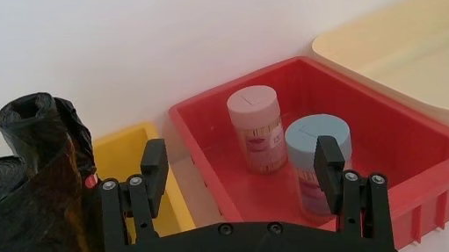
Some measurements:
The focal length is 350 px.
Input: What's the real length of the pink-lidded jar seen at (254, 110), longest dimension?
Output: Approx. 0.093m
Input: Edge to edge, how wide is the pink-lidded jar seen at (254, 110)?
Output: Approx. 0.046m
Input: Guess how far the pink-lidded jar seen at (254, 110) is from the lens.
Output: Approx. 0.331m
